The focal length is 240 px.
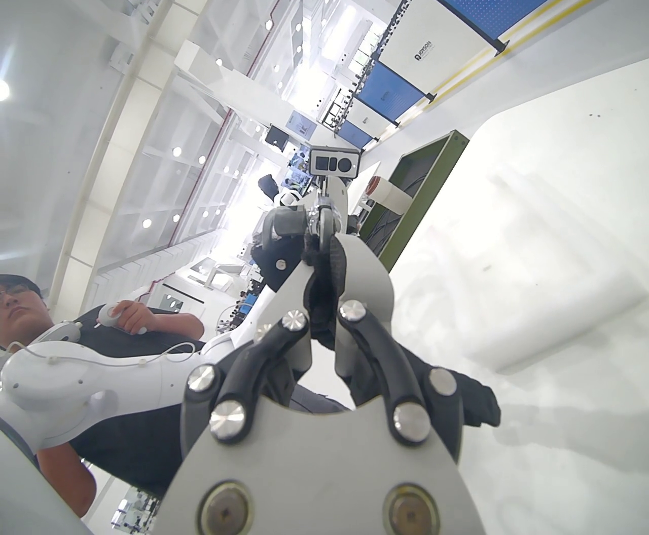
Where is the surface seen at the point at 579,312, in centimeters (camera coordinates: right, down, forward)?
(22.2, 4.8, 19.5)

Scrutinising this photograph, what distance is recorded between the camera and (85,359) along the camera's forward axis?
0.343 metres

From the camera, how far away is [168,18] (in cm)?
370.4

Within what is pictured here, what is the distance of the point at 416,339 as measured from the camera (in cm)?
40.7

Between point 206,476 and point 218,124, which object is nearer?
point 206,476

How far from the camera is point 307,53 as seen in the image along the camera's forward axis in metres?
6.339

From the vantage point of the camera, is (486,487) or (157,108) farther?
(157,108)

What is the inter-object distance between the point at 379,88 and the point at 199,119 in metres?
4.343

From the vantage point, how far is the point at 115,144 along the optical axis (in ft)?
12.903

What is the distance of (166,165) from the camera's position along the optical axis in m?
5.374

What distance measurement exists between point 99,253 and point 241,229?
3.484 metres

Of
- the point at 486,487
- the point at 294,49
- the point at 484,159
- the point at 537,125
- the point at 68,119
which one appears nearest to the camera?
the point at 486,487

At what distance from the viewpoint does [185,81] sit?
475.3cm

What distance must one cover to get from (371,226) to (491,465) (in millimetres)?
862

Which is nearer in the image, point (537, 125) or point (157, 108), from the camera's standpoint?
point (537, 125)

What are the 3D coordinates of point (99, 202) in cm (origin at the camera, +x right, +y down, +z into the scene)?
(-391.9, -94.9, 406.7)

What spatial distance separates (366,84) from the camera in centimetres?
406.4

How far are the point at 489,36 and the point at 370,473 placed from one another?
3.644 meters

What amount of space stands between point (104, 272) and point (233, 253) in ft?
10.089

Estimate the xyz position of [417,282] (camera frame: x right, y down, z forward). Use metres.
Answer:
(0.187, 0.052, 0.479)

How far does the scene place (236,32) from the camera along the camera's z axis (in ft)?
16.297

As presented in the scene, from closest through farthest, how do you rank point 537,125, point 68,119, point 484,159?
point 537,125 < point 484,159 < point 68,119

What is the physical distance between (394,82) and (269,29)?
4087 mm
